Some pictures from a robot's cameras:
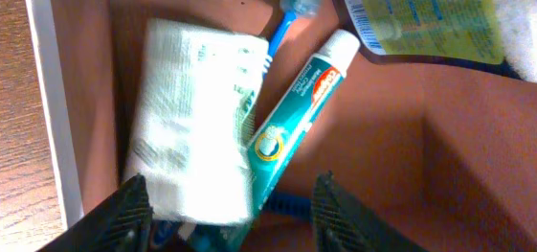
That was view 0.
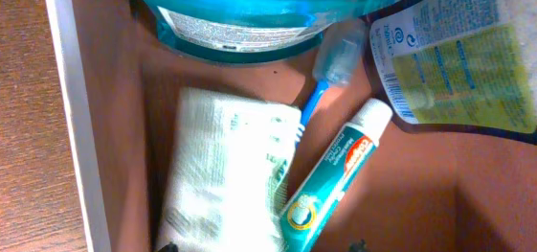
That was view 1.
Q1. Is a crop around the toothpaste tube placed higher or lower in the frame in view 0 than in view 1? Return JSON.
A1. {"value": "higher"}

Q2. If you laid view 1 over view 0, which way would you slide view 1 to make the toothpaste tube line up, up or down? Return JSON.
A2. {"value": "up"}

